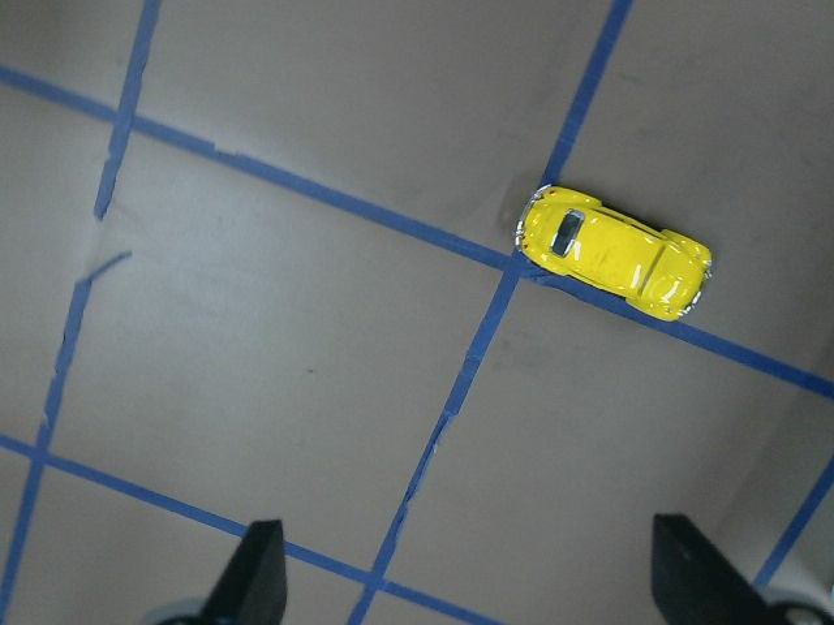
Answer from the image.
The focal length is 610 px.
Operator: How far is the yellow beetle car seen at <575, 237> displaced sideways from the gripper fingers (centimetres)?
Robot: 7.2 cm right
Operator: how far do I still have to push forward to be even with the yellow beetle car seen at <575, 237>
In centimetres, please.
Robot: approx. 17.9 cm
